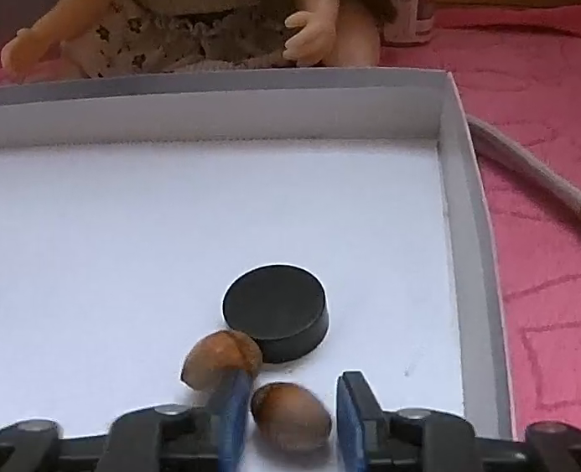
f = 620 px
Q1. Give me the depth of the spot at pixel x=59, y=117. I need it in centimeters. Tell me briefly.
A1. Maybe 29.0 cm.

Q2. Quick one: depth of the spot at pixel x=498, y=85 in centimeters? Answer in a sentence.
A2. The camera is 31.4 cm from the spot at pixel x=498, y=85.

Q3. depth of the spot at pixel x=147, y=397
I need it in centimeters. Answer in a sentence.
A3. It's about 18.7 cm away.

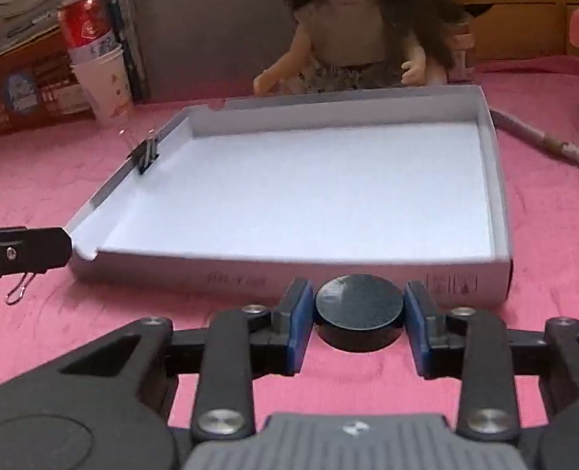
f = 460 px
Q4. Give me the depth of the spot at pixel x=9, y=311. I need it in centimeters. Tell me briefly.
A4. Maybe 31.7 cm.

Q5. Quick one: depth of the spot at pixel x=171, y=33 in centimeters? Answer in a sentence.
A5. The camera is 57.4 cm from the spot at pixel x=171, y=33.

Q6. depth of the spot at pixel x=324, y=230
I need it in centimeters. Answer in a sentence.
A6. It's about 31.5 cm away.

